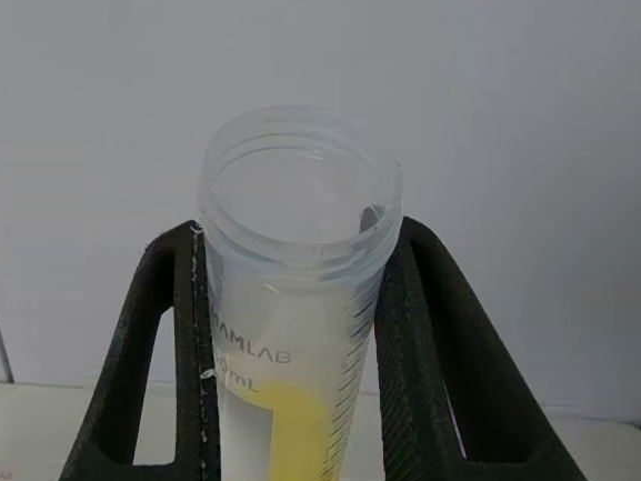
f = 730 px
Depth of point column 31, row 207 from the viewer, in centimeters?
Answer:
33.3 cm
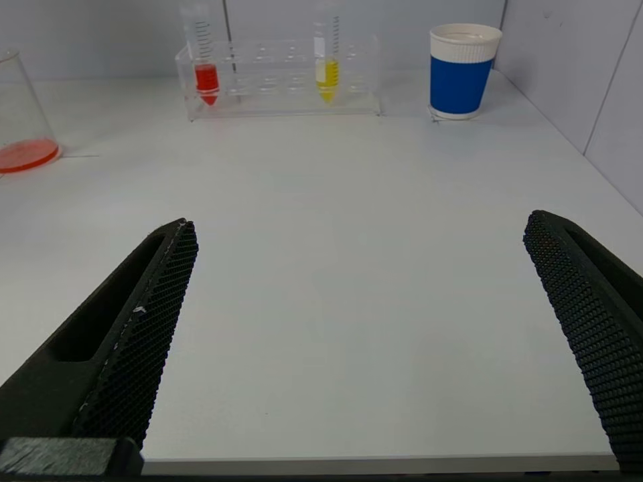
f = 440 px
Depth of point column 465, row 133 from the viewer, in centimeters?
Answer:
48.8 cm
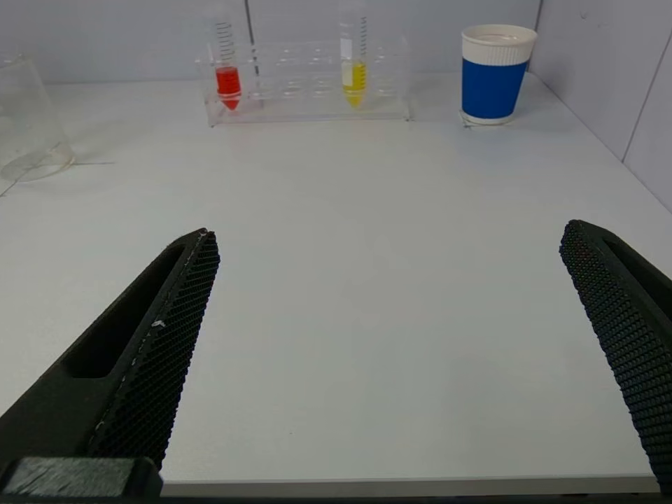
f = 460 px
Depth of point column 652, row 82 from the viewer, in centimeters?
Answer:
37.8 cm
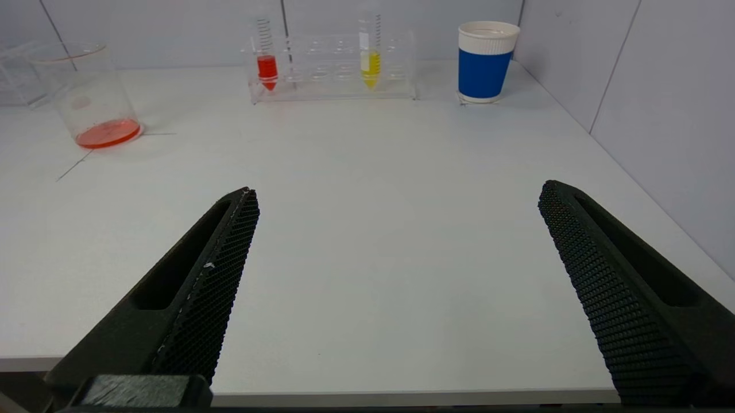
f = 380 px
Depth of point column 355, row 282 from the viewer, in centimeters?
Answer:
27.4 cm
